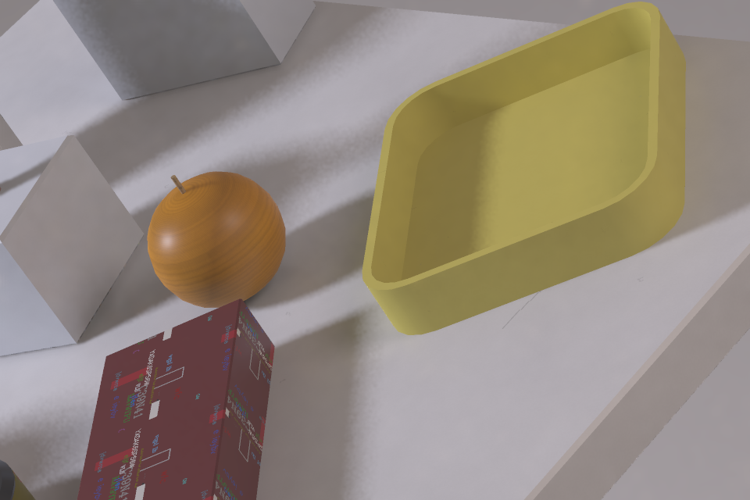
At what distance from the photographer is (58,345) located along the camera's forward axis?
1.452 m

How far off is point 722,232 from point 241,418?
0.229 meters

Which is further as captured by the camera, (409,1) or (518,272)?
(409,1)

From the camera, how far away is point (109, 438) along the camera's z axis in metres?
1.291

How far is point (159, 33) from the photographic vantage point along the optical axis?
1.593m

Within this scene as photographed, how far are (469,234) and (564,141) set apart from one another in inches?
2.65

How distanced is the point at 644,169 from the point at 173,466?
243mm

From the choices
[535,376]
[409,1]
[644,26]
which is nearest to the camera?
[535,376]

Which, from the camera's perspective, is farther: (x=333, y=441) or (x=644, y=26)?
(x=644, y=26)

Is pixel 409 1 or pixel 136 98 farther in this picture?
pixel 409 1

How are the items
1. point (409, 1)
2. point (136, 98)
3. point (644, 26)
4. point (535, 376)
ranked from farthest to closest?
point (409, 1) → point (136, 98) → point (644, 26) → point (535, 376)

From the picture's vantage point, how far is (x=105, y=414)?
1310 mm

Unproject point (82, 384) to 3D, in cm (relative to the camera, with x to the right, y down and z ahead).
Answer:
(-14.5, 6.7, 141.2)

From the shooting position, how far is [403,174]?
138.2cm

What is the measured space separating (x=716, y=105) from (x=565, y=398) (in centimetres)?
19.1

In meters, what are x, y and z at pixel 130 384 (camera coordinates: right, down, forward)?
(-0.113, 0.062, 1.319)

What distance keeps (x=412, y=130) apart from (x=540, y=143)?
0.251 ft

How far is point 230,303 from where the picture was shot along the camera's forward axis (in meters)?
1.330

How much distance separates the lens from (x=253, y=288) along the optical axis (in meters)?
1.374

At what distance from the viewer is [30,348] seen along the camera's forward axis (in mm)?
1462

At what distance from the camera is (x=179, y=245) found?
136.0 cm

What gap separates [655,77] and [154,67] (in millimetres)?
402

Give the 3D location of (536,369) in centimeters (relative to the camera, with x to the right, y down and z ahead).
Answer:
(6.9, 5.1, 122.1)
